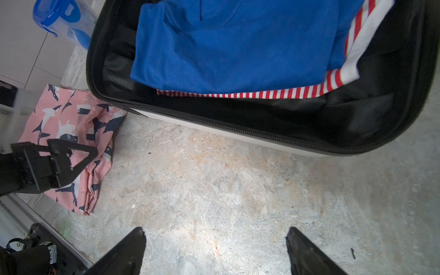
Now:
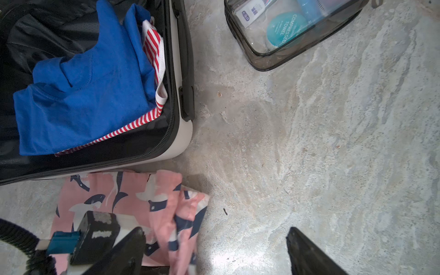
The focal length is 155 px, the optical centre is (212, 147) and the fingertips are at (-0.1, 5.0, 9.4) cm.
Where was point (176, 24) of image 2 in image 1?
out of view
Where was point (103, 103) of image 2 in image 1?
[251, 53]
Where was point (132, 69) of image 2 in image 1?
[321, 20]
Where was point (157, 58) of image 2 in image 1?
[364, 17]
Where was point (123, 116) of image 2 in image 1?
[276, 79]
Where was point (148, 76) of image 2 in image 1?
[342, 35]
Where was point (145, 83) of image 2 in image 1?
[335, 44]
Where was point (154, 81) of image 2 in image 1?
[345, 48]
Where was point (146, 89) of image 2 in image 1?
[332, 55]
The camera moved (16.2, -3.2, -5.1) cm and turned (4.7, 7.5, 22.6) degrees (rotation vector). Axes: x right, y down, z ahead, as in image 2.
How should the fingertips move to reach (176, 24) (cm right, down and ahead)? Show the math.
Match in image 1: out of view, so can't triangulate
Estimated depth ≈ 23.3 cm
Right of the camera ≈ -5.4 cm
Down from the camera ≈ -17.5 cm
From the fingertips = (right, down, depth) - fingertips = (-5.4, -17.5, 23.3) - (-0.1, 5.0, 9.4) = (-5.3, -22.5, 13.9) cm
Between the fingers? no
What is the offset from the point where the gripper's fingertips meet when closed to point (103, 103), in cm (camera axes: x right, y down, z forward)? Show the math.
Match in image 1: (251, 53)
Lens distortion: small
Without the rotation = (251, 53) rotated by (-4.7, -7.5, -22.6) degrees = (195, 67)
Parallax in x = 195 - 103 = 92 px
Pixels from centre = 195 - 212 = -17 px
Depth = (focal length * move right - pixels from centre * move ahead) / parallax = (155 * 16.2 - (-17) * (-5.1)) / 92 = (2511 - 86.7) / 92 = 2424.3 / 92 = 26.4 cm
Right of the camera ≈ -18.5 cm
Down from the camera ≈ -7.1 cm
From the fingertips = (right, down, depth) - fingertips = (-18.5, -7.1, 26.4) - (-0.1, 5.0, 9.4) = (-18.4, -12.1, 17.0) cm
Between the fingers? no
